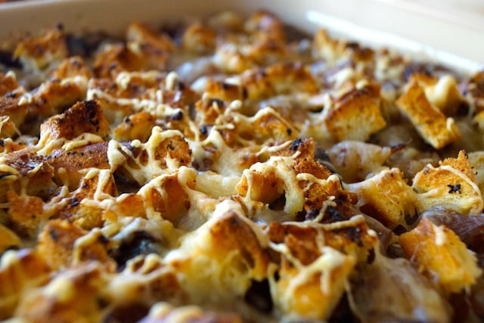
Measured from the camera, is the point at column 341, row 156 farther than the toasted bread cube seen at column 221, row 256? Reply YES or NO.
YES
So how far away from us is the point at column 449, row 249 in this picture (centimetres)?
24.8 cm
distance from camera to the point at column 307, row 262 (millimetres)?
237 mm
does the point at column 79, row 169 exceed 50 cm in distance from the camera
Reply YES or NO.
NO
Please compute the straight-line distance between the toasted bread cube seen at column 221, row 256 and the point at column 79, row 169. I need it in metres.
0.067 m
